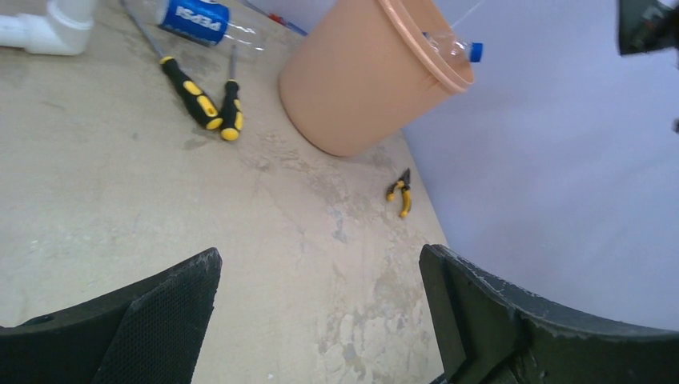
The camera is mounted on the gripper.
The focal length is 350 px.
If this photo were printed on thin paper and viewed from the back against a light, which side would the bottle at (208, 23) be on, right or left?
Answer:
right
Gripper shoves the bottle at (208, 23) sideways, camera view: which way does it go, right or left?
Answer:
left
